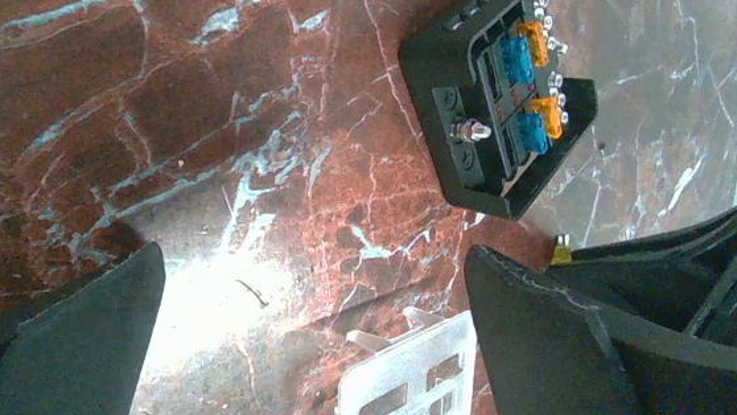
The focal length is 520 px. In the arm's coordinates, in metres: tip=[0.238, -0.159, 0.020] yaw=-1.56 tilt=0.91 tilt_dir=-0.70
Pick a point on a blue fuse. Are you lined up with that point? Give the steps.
Blue fuse: at (515, 48)
Spot straight below the gripper: (244, 229)
Error right in the picture: about 0.108 m
Error up in the picture: about 0.059 m
Picture right, in the arm's axes = (cos(yaw), sin(yaw)) = (cos(-1.56), sin(-1.56)) = (0.011, -1.000)
Picture up, in the arm's axes = (-sin(yaw), cos(yaw)) = (1.000, 0.011)
Move = error right * picture right + error up * picture up = 0.108 * (0.011, -1.000) + 0.059 * (1.000, 0.011) = (0.060, -0.107) m
New position = tip + move = (0.238, -0.159) + (0.060, -0.107) = (0.298, -0.266) m
Length of the move = sqrt(0.060^2 + (-0.107)^2) = 0.123 m
Lined up (within 0.02 m)? 0.123 >= 0.02, so no
